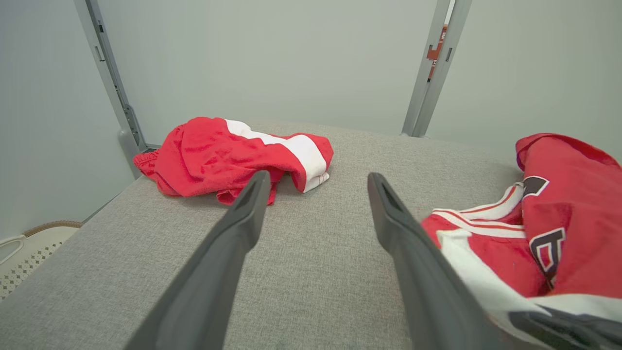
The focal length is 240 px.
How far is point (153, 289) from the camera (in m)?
0.192
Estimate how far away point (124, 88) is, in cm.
82.4
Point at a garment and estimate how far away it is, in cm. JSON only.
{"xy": [208, 159], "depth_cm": 29.4}
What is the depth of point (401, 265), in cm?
7.4
